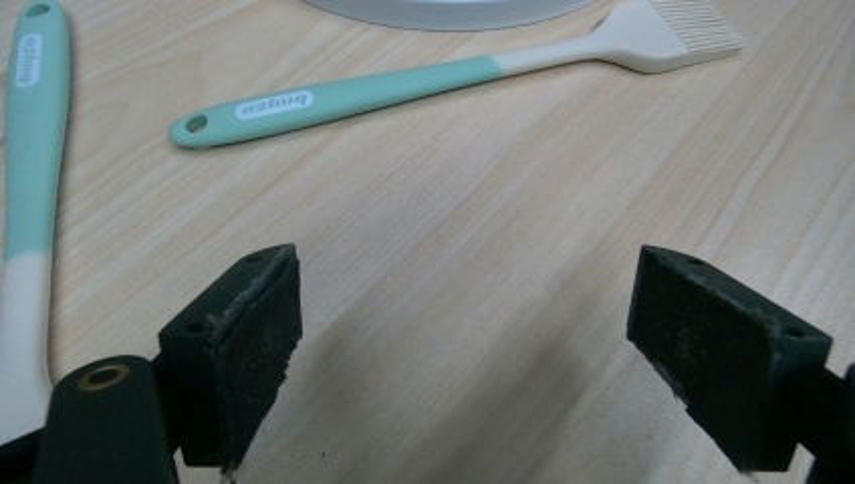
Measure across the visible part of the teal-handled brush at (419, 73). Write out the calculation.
Real size ≈ 19.2 cm
Edge pixels: (204, 109), (729, 22)
Apparent size = √((729 - 204)² + (109 - 22)²) = 532 px
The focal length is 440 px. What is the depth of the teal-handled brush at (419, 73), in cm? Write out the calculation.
Distance = focal length · real size / apparent size = 440 · 19.2 / 532 = 15.9 cm
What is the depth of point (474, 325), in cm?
11.7
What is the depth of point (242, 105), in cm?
13.5
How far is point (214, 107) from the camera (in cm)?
13.5
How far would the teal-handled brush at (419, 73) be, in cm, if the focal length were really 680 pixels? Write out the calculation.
Distance = focal length · real size / apparent size = 680 · 19.2 / 532 = 24.5 cm
